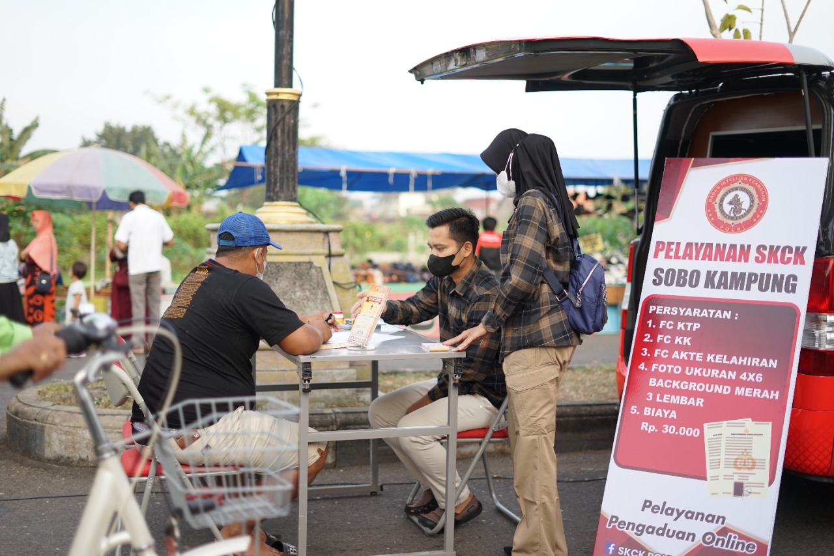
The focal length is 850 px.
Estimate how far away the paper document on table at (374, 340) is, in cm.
425.4
